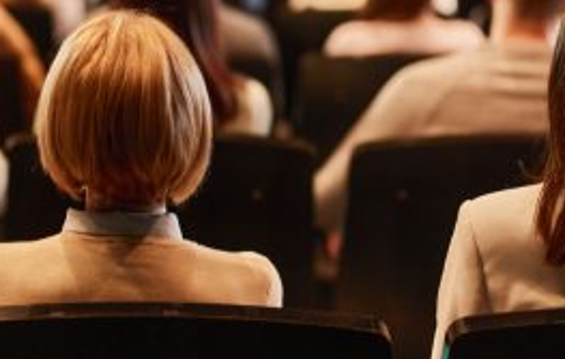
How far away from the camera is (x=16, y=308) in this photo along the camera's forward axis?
159cm

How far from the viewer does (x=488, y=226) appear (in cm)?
202

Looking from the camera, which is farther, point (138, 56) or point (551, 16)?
point (551, 16)

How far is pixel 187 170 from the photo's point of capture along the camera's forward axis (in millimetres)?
1983

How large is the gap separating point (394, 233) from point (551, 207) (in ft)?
2.75

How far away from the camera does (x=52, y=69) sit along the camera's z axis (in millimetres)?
1985

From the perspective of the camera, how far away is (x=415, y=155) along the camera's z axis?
274cm

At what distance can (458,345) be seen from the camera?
1.64m

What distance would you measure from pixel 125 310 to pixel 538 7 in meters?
1.92

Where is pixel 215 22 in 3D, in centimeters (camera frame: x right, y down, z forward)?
(-15, -36, 361)

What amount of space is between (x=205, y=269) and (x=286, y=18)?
149 inches

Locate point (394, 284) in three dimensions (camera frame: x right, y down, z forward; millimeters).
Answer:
(199, 188, 2846)

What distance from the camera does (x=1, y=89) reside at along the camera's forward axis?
3766mm

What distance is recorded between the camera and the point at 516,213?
202 cm

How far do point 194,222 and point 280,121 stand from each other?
257cm

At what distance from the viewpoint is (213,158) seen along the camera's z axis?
2.79 metres

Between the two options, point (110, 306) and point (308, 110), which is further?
point (308, 110)

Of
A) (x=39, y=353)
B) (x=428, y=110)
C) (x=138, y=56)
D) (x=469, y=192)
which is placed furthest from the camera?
(x=428, y=110)

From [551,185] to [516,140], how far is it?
2.55ft

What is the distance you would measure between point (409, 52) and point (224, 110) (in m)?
0.69

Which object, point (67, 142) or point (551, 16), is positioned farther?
point (551, 16)

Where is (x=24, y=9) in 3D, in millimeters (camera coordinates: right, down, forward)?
(-829, -546, 4994)

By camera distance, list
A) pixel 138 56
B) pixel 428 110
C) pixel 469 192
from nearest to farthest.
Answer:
pixel 138 56, pixel 469 192, pixel 428 110
